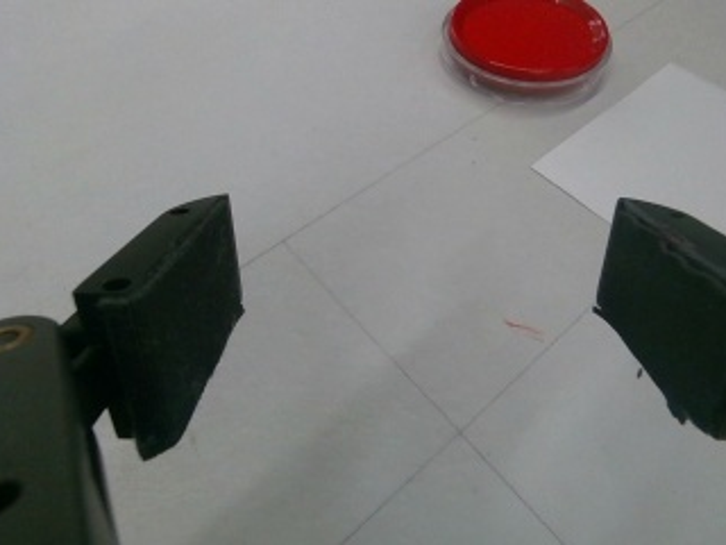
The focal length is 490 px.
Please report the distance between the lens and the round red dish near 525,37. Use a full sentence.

The image puts the round red dish near 525,37 at a depth of 229 mm.

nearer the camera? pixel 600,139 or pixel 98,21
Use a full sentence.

Of pixel 600,139 and pixel 98,21, nearest the camera position is pixel 600,139.

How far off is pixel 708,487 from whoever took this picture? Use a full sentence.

Relative to the camera, pixel 708,487 sits at a depth of 133 mm.

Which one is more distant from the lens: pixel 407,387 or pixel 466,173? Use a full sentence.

From the camera's viewpoint, the farther of pixel 407,387 and pixel 466,173 is pixel 466,173.

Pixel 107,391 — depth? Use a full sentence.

The depth of pixel 107,391 is 75 mm.

